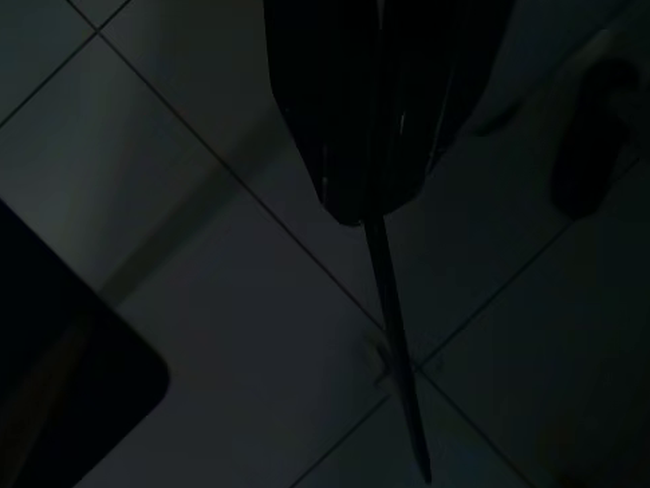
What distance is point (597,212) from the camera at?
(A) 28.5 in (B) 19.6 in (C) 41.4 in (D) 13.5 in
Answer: (A)
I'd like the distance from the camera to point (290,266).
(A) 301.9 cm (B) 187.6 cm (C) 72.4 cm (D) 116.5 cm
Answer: (C)
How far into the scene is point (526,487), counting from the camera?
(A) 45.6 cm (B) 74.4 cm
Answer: (B)
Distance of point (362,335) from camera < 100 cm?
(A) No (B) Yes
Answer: (B)
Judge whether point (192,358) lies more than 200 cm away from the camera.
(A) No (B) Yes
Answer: (A)
